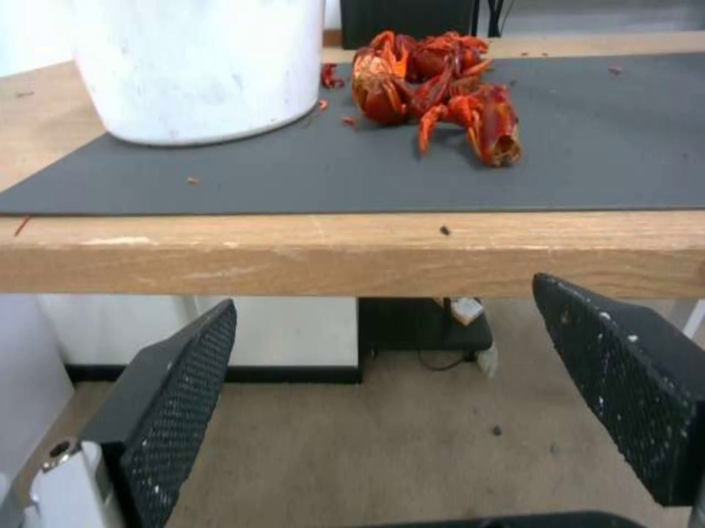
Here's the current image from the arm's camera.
(1) Which is more close to camera, the point at x=382, y=166 or the point at x=446, y=125?
Solution: the point at x=382, y=166
(2) Say the depth of the point at x=445, y=423.
Solution: 102.4 cm
(3) Which is closer: the point at x=628, y=195, the point at x=391, y=367?
Solution: the point at x=628, y=195
(4) what depth is the point at x=196, y=427 at
Solution: 9.2 cm
(5) Need depth of the point at x=623, y=317 from the camera.
Solution: 8.6 cm
